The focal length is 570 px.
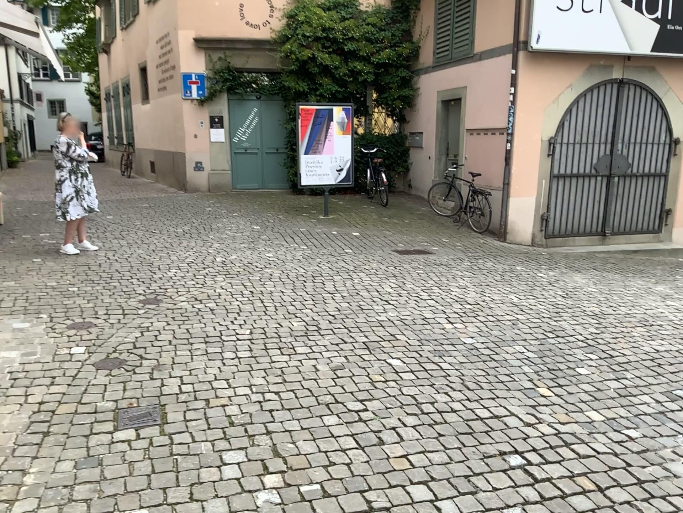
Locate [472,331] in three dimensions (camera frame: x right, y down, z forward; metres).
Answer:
(1.12, 0.61, 4.65)

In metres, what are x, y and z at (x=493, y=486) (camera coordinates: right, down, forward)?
(0.69, 1.01, 2.50)

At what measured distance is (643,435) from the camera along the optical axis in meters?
3.08

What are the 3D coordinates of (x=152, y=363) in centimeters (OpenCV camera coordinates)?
(-118, 69, 365)

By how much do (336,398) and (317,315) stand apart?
1606mm

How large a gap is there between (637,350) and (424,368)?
1.88 metres

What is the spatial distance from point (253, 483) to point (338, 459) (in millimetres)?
430

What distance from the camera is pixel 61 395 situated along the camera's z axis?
3.15 metres

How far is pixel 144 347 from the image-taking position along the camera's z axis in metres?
3.92

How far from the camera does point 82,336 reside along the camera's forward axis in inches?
160

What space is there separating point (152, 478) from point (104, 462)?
27 centimetres

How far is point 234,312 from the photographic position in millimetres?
4785

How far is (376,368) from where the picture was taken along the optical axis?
3740 millimetres

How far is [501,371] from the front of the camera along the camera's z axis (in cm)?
384

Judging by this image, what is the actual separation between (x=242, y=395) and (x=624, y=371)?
267 centimetres

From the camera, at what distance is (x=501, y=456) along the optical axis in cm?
274

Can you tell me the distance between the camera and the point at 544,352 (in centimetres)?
426
